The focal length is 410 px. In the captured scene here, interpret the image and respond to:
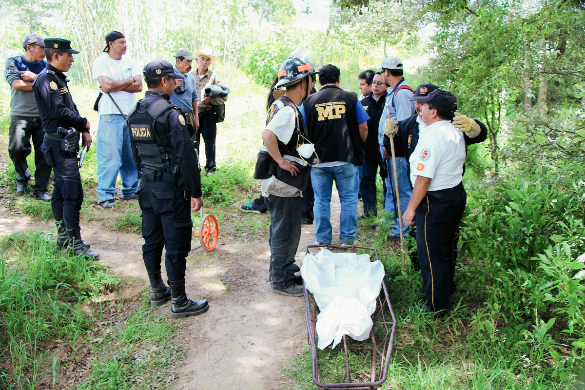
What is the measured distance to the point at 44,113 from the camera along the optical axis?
13.5 ft

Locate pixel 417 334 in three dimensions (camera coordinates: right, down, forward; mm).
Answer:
(941, 1052, 3082)

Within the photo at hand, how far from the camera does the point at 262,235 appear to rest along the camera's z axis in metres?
5.39

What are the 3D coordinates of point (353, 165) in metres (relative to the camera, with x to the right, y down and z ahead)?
(0.64, -0.31, 4.29)

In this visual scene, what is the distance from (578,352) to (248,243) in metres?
3.50

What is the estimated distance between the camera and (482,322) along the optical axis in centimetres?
277

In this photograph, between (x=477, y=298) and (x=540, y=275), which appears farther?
(x=477, y=298)

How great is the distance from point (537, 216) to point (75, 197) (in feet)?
13.4

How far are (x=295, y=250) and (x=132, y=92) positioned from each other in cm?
347

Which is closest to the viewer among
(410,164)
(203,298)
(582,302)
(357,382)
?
(582,302)

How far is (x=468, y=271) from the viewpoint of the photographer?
3.39 meters

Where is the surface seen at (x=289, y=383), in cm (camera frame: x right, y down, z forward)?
(-2, 126, 272)

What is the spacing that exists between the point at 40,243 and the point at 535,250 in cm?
439

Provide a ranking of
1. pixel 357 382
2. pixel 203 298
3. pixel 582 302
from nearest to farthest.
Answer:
pixel 582 302 < pixel 357 382 < pixel 203 298

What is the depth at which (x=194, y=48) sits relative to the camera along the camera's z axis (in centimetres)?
1309

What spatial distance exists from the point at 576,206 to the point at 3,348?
411 cm

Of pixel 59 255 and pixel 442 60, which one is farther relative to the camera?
pixel 442 60

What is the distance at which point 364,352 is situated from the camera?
2967mm

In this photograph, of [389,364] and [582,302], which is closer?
[582,302]

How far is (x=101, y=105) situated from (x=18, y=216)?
177 centimetres

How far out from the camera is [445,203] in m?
3.04

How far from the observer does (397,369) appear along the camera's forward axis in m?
2.70

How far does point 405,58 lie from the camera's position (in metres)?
23.1
